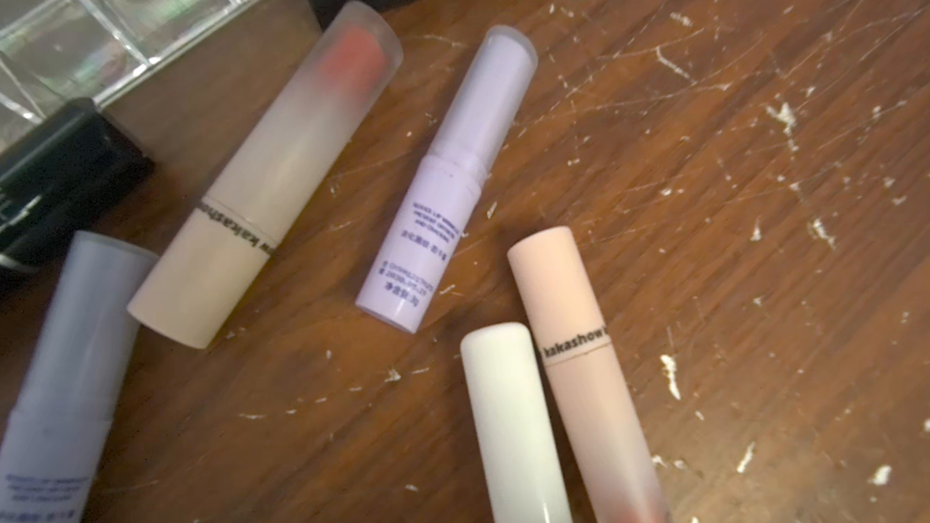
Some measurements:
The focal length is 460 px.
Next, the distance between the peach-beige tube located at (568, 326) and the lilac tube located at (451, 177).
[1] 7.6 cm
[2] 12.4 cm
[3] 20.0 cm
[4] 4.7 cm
[4] 4.7 cm
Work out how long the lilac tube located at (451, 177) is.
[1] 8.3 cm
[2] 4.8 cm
[1] 8.3 cm
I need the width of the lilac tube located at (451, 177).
1.7 cm
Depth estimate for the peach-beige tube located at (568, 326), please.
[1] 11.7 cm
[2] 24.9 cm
[1] 11.7 cm
